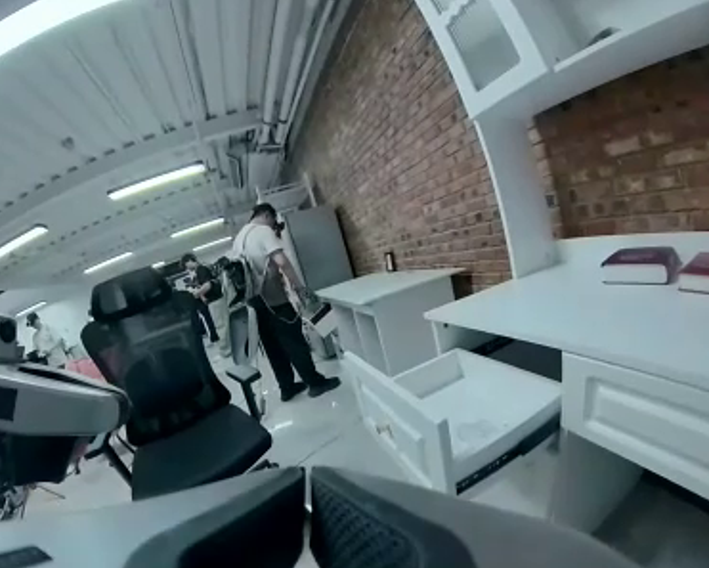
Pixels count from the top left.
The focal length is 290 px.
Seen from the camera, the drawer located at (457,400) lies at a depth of 671 mm.
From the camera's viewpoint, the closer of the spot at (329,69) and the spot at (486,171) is the spot at (486,171).
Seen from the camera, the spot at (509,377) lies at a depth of 618 mm.
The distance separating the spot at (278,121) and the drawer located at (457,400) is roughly 3244 mm.
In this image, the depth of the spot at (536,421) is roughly 442 mm.
